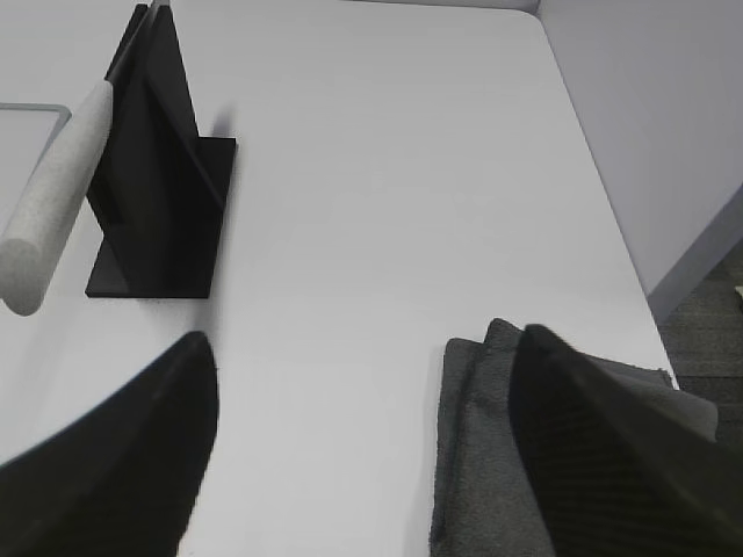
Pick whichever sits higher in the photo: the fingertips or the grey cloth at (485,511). The fingertips
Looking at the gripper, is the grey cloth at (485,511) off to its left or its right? Right
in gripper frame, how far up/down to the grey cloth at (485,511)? Down by 170 mm
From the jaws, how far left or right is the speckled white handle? Left by 127 mm
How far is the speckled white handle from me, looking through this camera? 227 mm
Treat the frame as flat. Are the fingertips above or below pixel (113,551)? Above
